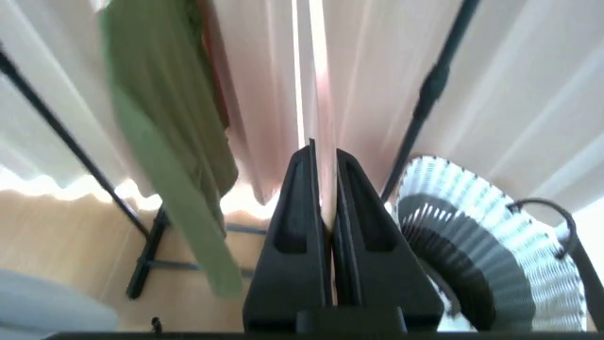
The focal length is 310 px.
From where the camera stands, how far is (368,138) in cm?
81.5

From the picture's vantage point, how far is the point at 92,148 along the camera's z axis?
85.8cm

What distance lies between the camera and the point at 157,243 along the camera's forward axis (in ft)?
3.322

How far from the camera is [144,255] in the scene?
97.6 cm

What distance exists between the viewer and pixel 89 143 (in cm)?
83.6

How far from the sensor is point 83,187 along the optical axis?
104.1 centimetres
